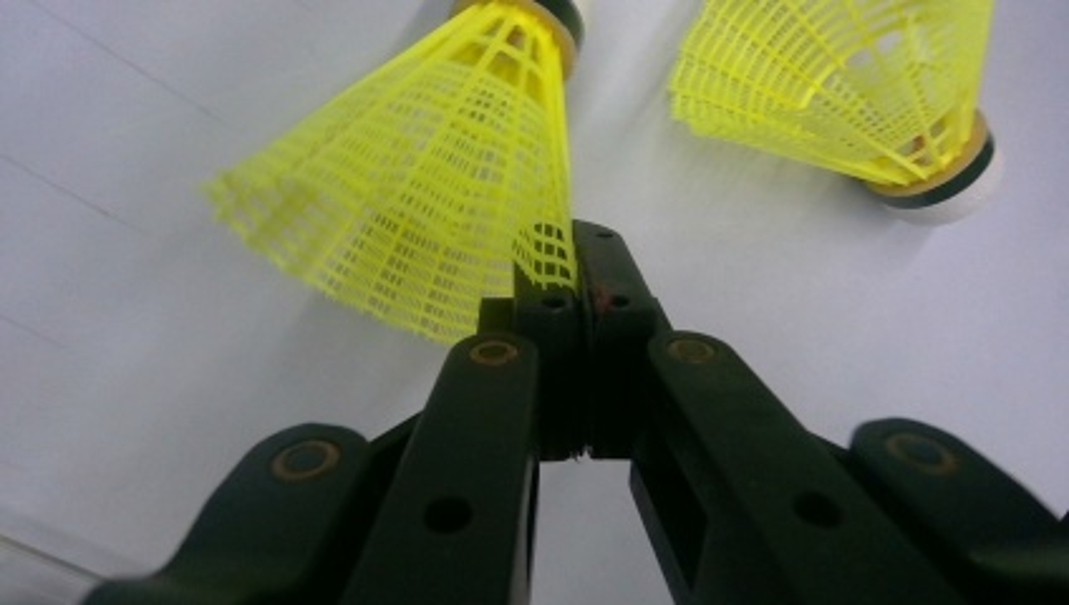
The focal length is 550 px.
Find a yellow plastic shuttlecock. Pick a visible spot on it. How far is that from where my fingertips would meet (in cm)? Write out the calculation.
Where the fingertips would meet: at (559, 279), depth: about 10.8 cm
Yellow plastic shuttlecock: at (850, 61), depth: about 12.8 cm
Forward = object depth - fingertip depth = 12.8 - 10.8 = 2.0 cm
Right of the fingertips: about 7.0 cm
Down from the fingertips: about -5.2 cm
Distance = sqrt(forward^2 + right^2 + down^2) = sqrt(2.0^2 + 7.0^2 + (-5.2)^2) = 8.9 cm
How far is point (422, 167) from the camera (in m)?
0.102
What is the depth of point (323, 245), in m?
0.112
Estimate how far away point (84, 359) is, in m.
0.121
